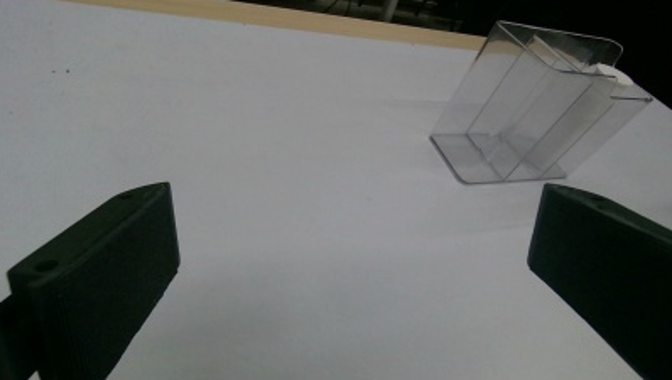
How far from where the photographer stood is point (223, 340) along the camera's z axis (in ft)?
0.537

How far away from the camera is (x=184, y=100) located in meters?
0.265

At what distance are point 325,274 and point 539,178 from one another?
0.225 meters

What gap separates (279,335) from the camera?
17.2 cm

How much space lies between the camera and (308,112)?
0.297 metres

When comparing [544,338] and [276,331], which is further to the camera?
[544,338]

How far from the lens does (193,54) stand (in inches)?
12.03

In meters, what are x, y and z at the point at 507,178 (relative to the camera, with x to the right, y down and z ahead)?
(0.140, -0.010, 0.302)

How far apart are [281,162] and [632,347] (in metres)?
0.208

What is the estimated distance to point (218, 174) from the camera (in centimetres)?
22.7

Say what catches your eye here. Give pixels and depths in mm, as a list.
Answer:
- box [536, 108]: 239 mm

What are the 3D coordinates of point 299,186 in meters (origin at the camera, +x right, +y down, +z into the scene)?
(-0.024, -0.002, 0.239)

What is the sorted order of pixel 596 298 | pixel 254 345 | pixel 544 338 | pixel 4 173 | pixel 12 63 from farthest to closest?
pixel 12 63
pixel 544 338
pixel 4 173
pixel 254 345
pixel 596 298

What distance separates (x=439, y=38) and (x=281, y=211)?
43.5 cm

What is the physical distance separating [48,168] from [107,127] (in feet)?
0.143

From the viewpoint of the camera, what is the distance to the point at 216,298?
0.175 meters

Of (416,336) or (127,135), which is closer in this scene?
(416,336)

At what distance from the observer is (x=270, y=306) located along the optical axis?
7.11 inches
